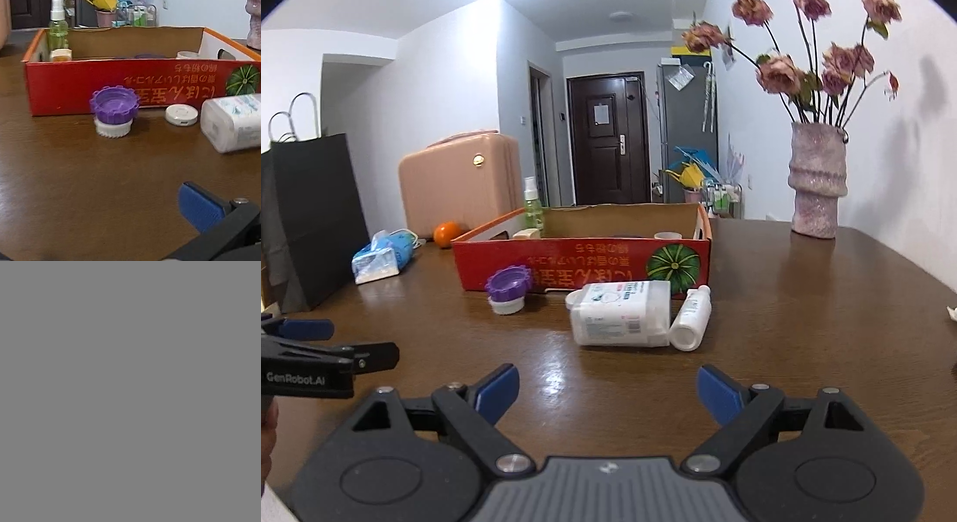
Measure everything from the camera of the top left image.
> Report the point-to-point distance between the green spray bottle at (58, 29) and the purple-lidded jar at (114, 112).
25.5 cm
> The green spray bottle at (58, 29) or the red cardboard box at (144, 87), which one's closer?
the red cardboard box
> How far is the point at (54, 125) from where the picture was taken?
32.8 cm
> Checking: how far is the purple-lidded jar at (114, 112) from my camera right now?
30.0 cm
